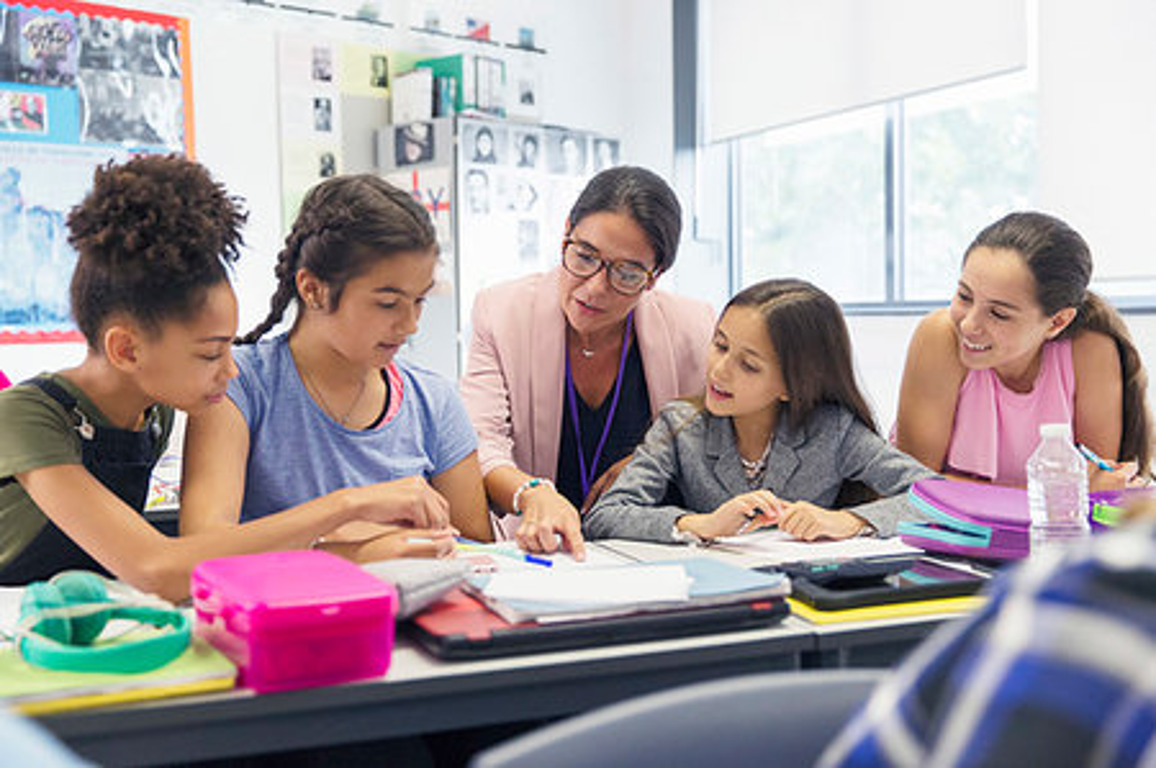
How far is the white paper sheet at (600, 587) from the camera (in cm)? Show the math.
Edge pixels: (485, 584), (690, 584)
Physical span parallel to the image plane: about 22.5 cm
Span in the image = 690 - 485 = 205 px
Focal length: about 1140 px
Distance from the camera = focal length * physical span / span in the image = 1140 * 22.5 / 205 = 125.1 cm
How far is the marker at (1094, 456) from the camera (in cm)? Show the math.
Edge pixels: (1076, 445), (1114, 470)
Physical span parallel to the image plane: about 7.5 cm
Span in the image = sqrt((1114 - 1076)^2 + (470 - 445)^2) = 45 px
Distance from the camera = focal length * physical span / span in the image = 1140 * 7.5 / 45 = 190.0 cm
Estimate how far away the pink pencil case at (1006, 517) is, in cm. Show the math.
Edge pixels: (909, 490), (1117, 504)
Physical span parallel to the image plane: about 28.9 cm
Span in the image = sqrt((1117 - 909)^2 + (504 - 490)^2) = 208 px
Distance from the camera = focal length * physical span / span in the image = 1140 * 28.9 / 208 = 158.4 cm
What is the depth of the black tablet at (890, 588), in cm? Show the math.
Edge pixels: (792, 597), (987, 575)
Physical span parallel to the image plane: about 23.1 cm
Span in the image = sqrt((987 - 792)^2 + (597 - 575)^2) = 196 px
Distance from the camera = focal length * physical span / span in the image = 1140 * 23.1 / 196 = 134.4 cm
